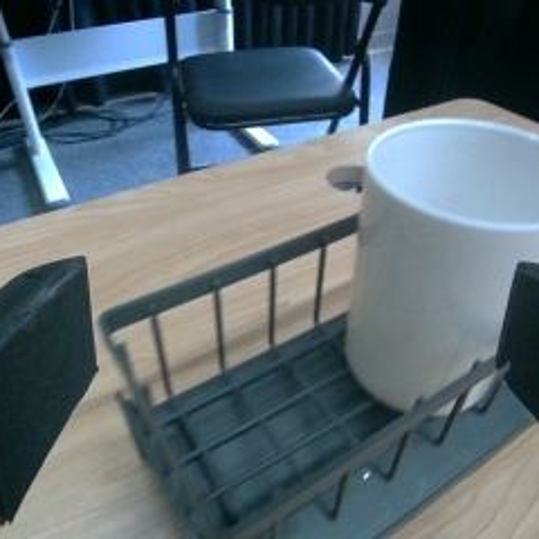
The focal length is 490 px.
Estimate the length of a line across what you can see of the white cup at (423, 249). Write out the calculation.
Real size ≈ 10.7 cm
Edges: (346, 347), (519, 128)
Apparent size = √((519 - 346)² + (347 - 128)²) = 279 px
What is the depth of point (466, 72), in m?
1.324
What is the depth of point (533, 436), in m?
0.249
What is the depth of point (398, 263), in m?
0.159
